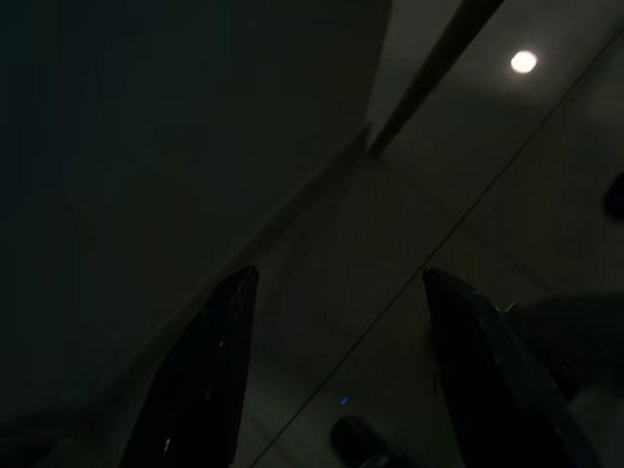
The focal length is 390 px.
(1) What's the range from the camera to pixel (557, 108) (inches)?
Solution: 35.9 inches.
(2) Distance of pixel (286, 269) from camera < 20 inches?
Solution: Nope.
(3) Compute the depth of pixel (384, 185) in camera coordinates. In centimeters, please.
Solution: 87.3 centimeters.
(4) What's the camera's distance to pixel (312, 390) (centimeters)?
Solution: 71.3 centimeters.
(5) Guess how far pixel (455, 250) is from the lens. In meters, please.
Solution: 0.809 meters.
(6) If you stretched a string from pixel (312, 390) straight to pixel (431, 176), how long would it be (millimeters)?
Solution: 522 millimeters.
